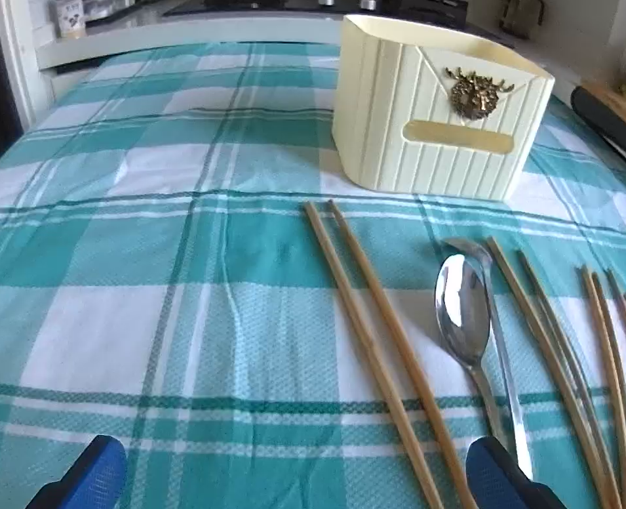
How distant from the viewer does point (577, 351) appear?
0.719ft

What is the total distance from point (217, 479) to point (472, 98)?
28.7 centimetres

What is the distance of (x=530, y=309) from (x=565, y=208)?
0.18m

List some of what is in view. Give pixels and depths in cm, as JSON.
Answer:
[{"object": "shiny metal spoon", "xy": [463, 323], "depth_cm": 21.0}, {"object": "brass ornament", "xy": [474, 96], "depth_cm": 26.4}, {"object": "teal-and-white checked tablecloth", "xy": [181, 258], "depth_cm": 24.9}]

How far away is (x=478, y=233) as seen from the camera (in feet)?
0.97

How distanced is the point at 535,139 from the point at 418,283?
0.36 m

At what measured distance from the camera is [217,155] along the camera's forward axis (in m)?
0.35

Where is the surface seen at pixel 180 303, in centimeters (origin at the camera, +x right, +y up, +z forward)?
(-7.5, -2.7, 22.2)

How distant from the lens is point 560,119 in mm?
577

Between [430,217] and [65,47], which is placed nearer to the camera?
[430,217]

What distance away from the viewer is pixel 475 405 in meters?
0.19

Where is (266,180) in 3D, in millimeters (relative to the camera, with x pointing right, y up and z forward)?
(-37, 60, 322)

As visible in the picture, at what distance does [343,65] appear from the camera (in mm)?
322

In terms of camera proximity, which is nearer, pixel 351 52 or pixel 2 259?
pixel 2 259

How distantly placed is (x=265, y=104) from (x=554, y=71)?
628 millimetres

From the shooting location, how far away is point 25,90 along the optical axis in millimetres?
597

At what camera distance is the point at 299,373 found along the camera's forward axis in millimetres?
194

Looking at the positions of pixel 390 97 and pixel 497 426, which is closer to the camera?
pixel 497 426
